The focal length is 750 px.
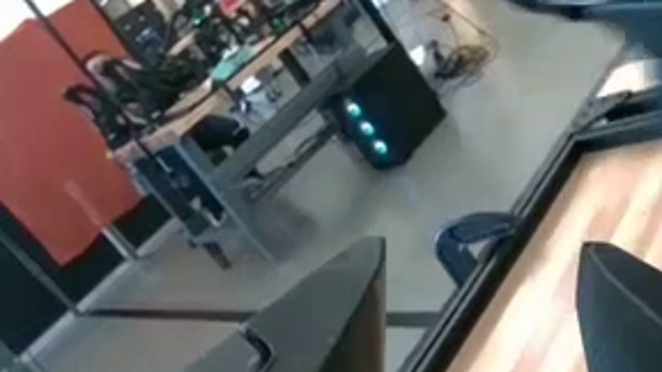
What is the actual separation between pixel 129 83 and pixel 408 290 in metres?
1.820

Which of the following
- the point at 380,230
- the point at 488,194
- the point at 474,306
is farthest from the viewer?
the point at 380,230

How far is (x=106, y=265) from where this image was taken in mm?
4702

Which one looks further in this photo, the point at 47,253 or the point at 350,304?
the point at 47,253

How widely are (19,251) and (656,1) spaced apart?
448.8cm

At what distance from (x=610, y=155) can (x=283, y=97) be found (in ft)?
10.847

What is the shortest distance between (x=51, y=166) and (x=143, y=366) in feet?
4.499

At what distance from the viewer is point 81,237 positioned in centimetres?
444.8

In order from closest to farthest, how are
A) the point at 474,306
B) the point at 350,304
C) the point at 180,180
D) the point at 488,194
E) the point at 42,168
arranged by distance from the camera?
the point at 350,304
the point at 474,306
the point at 488,194
the point at 180,180
the point at 42,168

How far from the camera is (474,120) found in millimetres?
3756

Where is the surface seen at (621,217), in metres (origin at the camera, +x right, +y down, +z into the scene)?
(0.262, 0.028, 0.646)

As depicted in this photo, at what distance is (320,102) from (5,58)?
175.2 cm

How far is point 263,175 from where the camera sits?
14.247ft

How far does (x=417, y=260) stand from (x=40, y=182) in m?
2.433

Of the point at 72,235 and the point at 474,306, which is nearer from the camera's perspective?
the point at 474,306

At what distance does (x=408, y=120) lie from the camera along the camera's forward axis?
391.5 centimetres

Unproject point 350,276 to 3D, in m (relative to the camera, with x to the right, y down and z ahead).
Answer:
(0.003, 0.011, 0.090)

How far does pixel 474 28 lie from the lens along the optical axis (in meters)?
4.634

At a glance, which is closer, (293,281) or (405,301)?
(405,301)

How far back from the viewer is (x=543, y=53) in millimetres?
3965

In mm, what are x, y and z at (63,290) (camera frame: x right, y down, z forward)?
(-1491, 584, 4456)

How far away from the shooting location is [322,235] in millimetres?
3708

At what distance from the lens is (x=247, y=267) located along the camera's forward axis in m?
3.885
